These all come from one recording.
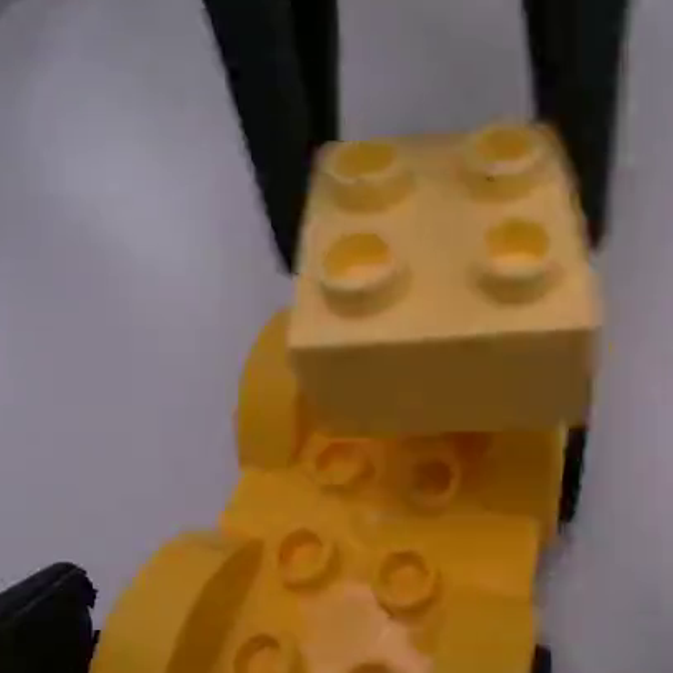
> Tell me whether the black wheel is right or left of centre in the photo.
Right
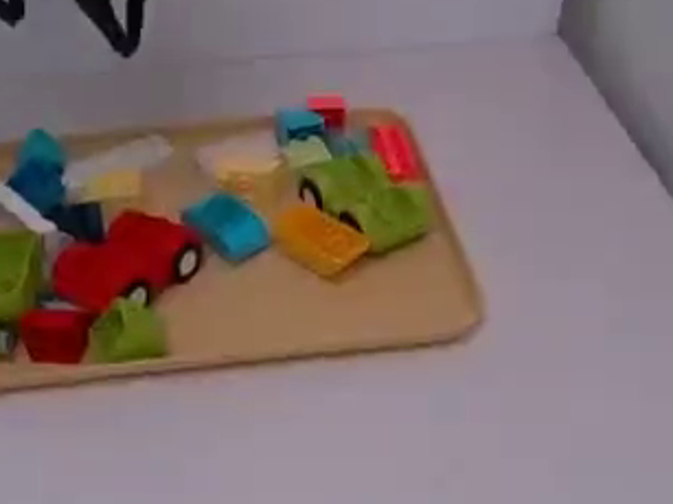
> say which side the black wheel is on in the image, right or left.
Left
